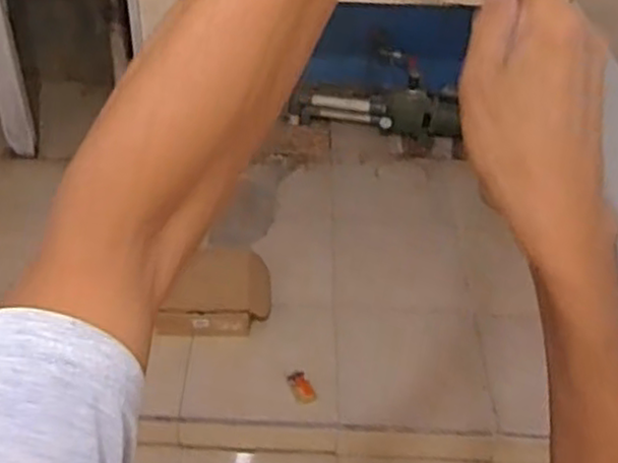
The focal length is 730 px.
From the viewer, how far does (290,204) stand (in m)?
2.568

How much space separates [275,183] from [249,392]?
37.48 inches

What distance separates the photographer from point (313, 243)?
94.41 inches

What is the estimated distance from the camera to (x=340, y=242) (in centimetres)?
238.8

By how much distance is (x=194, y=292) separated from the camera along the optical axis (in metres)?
1.986

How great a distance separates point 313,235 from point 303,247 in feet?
0.209

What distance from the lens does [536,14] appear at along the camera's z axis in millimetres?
330

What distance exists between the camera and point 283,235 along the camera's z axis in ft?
8.040

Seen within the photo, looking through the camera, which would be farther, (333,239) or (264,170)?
(264,170)

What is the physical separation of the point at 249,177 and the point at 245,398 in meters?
0.996

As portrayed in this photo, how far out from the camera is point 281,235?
244.6 cm

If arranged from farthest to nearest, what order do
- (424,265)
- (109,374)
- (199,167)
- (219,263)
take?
1. (424,265)
2. (219,263)
3. (199,167)
4. (109,374)

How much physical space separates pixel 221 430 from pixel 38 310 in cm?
169.8

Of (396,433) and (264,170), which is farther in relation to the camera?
(264,170)

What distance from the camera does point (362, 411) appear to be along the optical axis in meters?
1.877

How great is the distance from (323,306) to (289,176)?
68.2 centimetres

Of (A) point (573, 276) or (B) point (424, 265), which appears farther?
(B) point (424, 265)

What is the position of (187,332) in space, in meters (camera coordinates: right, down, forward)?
(-0.331, 0.276, 1.984)

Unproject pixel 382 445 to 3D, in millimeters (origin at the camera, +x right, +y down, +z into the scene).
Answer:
(185, 537, 1841)

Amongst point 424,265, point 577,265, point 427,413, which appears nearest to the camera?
point 577,265

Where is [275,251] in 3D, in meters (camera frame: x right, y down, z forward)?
(-0.108, 0.065, 2.389)

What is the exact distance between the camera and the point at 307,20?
31.4 cm
